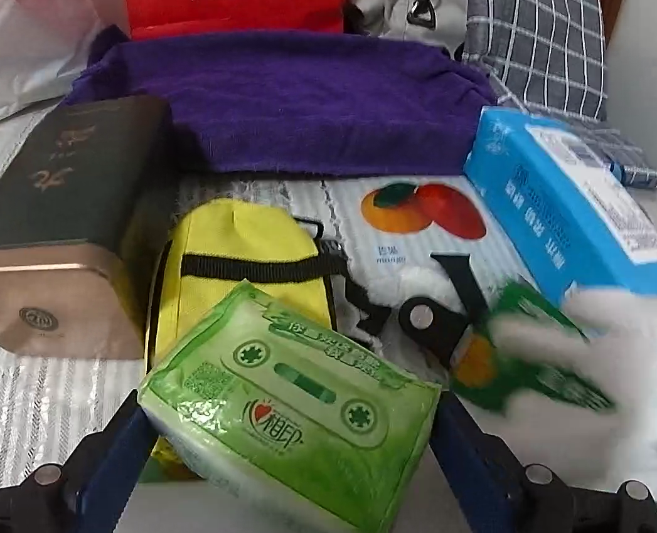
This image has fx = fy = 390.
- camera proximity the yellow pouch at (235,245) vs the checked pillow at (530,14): the yellow pouch
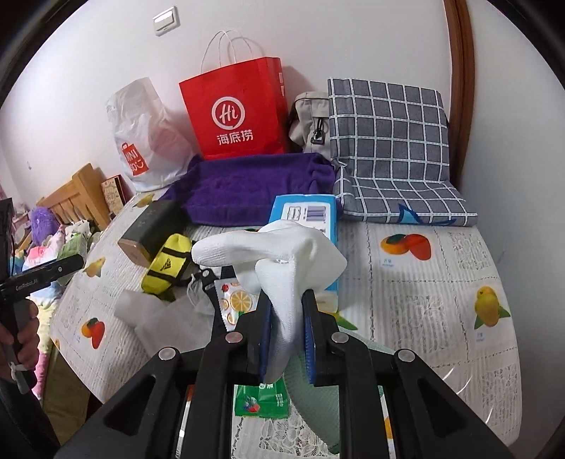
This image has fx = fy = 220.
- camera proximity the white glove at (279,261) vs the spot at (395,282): the white glove at (279,261)
